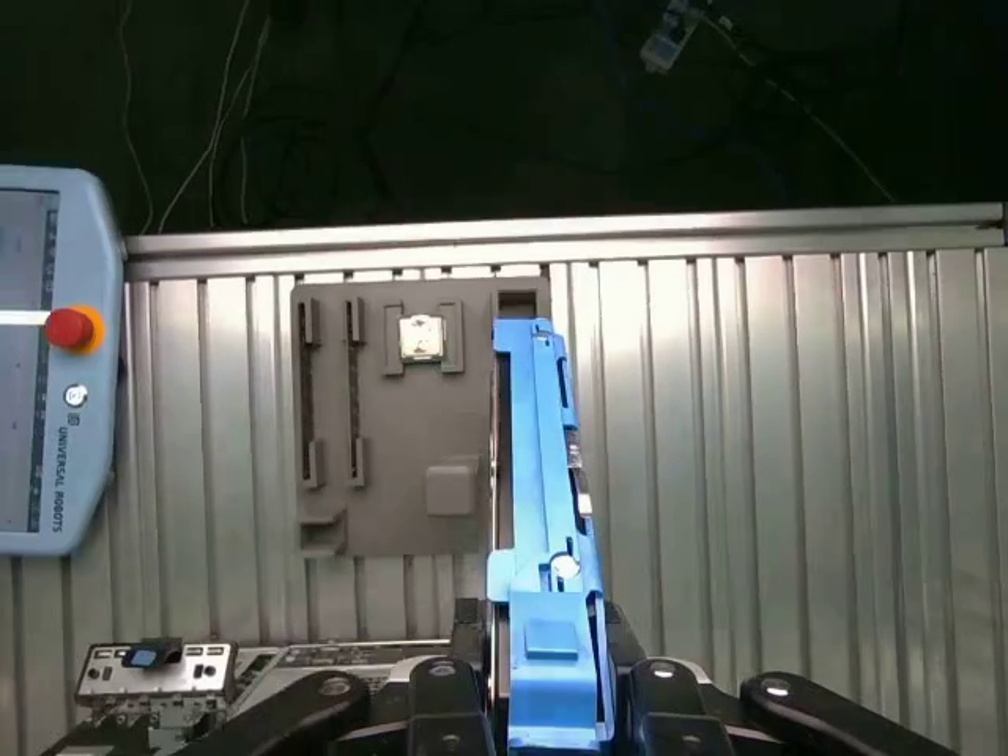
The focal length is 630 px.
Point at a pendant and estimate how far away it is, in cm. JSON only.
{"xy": [38, 364], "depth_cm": 46.8}
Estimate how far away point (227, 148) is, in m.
1.36
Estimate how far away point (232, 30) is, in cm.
136.2
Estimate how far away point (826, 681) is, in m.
0.50
